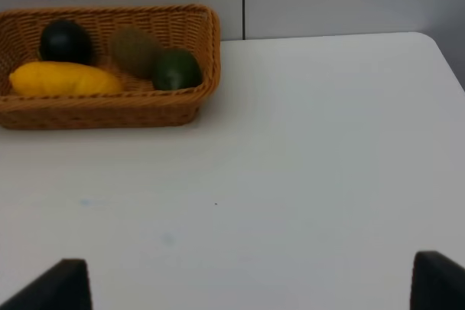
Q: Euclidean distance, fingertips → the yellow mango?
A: Around 44.1 centimeters.
